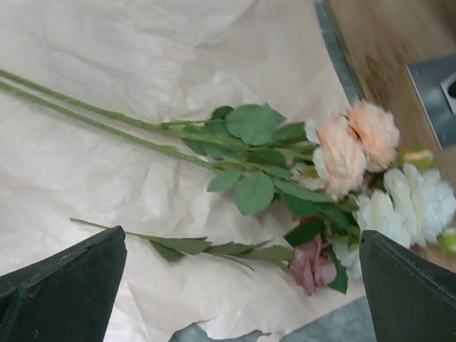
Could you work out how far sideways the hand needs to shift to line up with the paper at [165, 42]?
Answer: 8.2 centimeters left
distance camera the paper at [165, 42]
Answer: 38.6 centimeters
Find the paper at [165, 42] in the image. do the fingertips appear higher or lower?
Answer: lower
